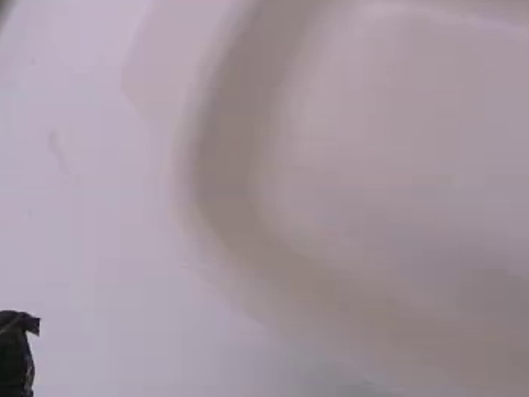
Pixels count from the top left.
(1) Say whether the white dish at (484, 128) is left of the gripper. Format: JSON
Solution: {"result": false}
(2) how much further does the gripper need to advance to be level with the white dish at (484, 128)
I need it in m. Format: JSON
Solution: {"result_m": 0.110}
